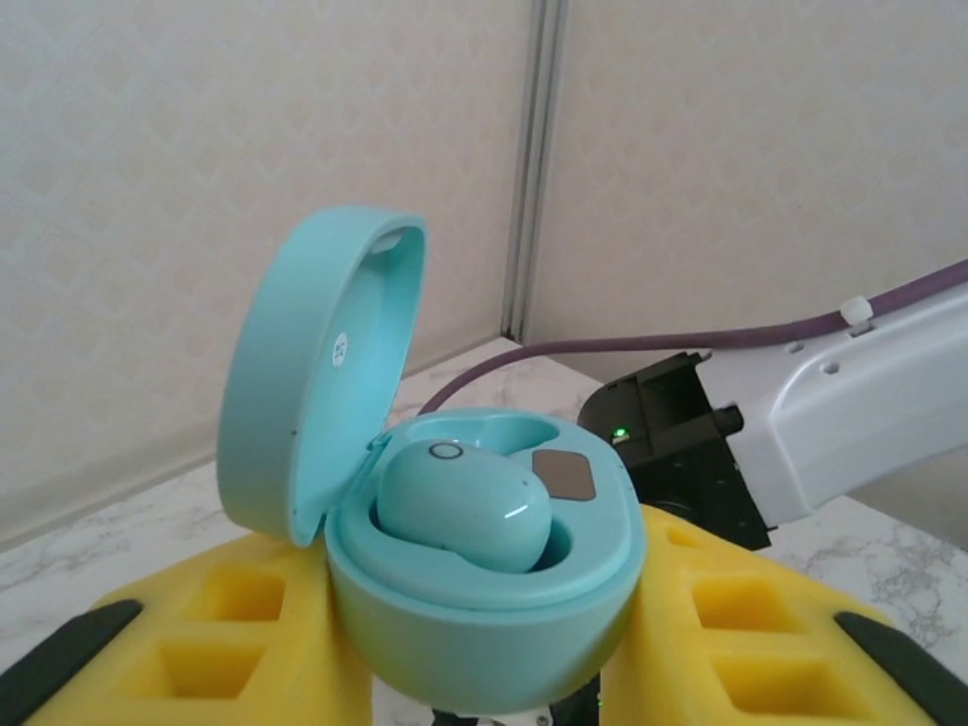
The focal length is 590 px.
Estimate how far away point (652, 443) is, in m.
0.219
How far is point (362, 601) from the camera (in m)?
0.062
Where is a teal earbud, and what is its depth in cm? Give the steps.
Location: (465, 499)
Opposite edges: (383, 474), (549, 531)
Span in the image = sqrt((549 - 383)^2 + (531 - 474)^2) = 176 px
Real span ≈ 2.1 cm
Distance from the camera = focal length * real span / span in the image = 590 * 2.1 / 176 = 7.0 cm
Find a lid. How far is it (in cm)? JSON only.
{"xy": [327, 331], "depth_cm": 5.4}
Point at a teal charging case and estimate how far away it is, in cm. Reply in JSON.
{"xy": [469, 639], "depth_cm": 5.8}
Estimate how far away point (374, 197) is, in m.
0.684
